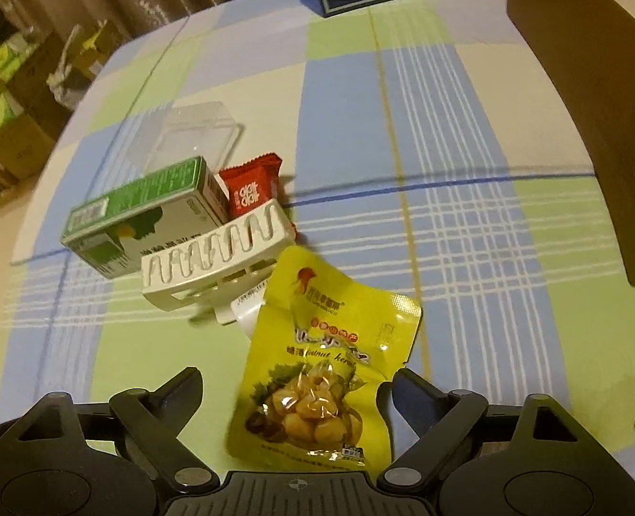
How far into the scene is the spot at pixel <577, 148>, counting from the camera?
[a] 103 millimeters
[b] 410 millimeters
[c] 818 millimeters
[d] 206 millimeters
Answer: [d] 206 millimeters
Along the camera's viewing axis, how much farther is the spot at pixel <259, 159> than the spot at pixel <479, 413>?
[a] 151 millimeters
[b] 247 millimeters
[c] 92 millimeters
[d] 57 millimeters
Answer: [a] 151 millimeters
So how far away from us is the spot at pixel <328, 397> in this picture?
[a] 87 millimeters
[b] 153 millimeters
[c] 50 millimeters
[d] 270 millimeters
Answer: [b] 153 millimeters
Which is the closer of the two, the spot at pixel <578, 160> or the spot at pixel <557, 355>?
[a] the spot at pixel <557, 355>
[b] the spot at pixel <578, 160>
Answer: [a] the spot at pixel <557, 355>
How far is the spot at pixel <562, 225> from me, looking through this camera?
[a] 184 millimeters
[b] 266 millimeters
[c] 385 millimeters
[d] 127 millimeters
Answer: [a] 184 millimeters
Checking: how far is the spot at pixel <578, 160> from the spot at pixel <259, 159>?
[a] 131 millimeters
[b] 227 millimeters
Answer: [b] 227 millimeters
